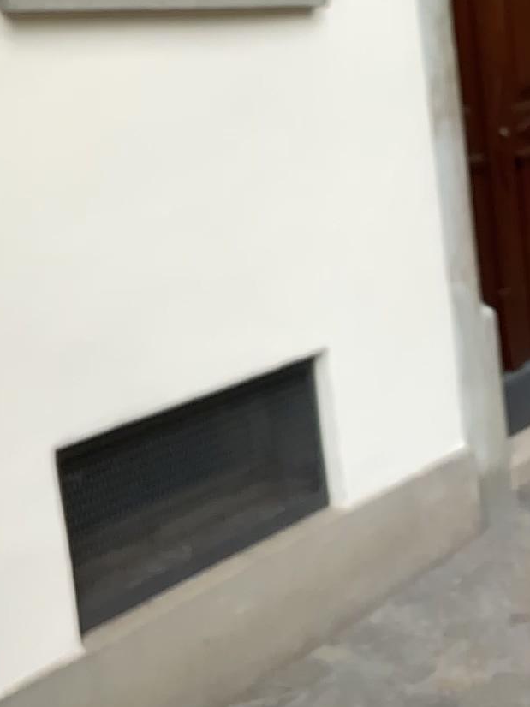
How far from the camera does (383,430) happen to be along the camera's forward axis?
3.35 meters

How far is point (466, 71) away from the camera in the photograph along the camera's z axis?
13.0ft

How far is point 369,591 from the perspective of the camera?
323 centimetres

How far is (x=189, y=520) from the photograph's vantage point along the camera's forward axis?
9.59 feet

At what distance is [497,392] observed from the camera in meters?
4.03

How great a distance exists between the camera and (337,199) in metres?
3.16

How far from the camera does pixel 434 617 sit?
10.1ft

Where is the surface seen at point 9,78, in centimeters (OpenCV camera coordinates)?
(-44, -48, 241)

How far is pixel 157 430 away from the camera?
2781mm

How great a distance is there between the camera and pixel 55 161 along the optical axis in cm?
249
